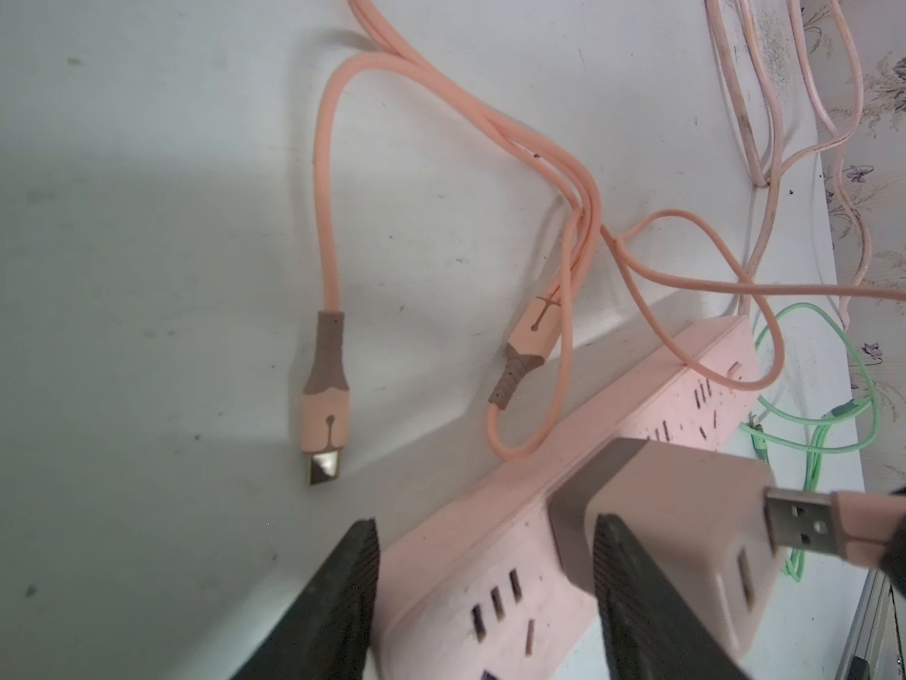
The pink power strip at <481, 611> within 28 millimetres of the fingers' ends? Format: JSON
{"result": true}
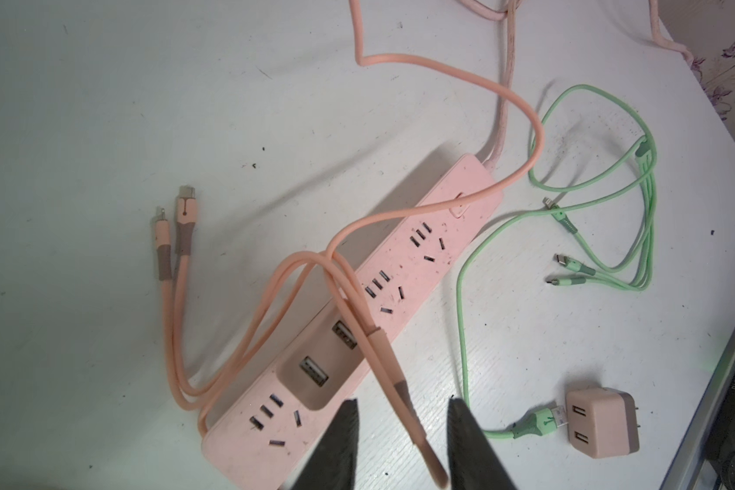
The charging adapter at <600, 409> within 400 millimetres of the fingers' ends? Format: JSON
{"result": true}
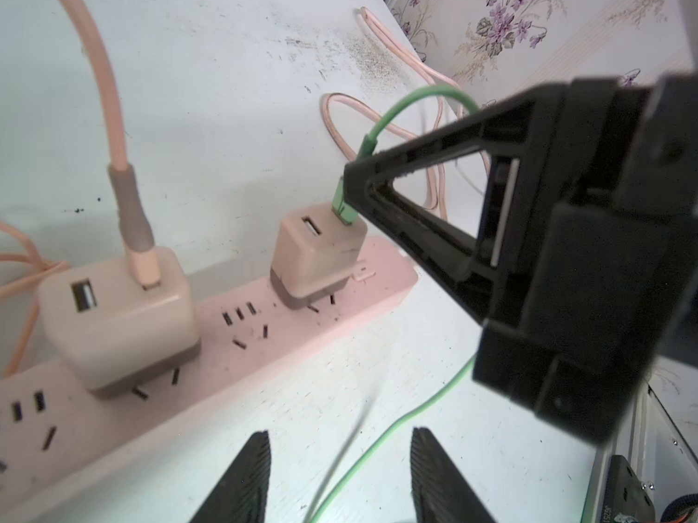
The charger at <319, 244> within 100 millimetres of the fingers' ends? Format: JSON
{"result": true}
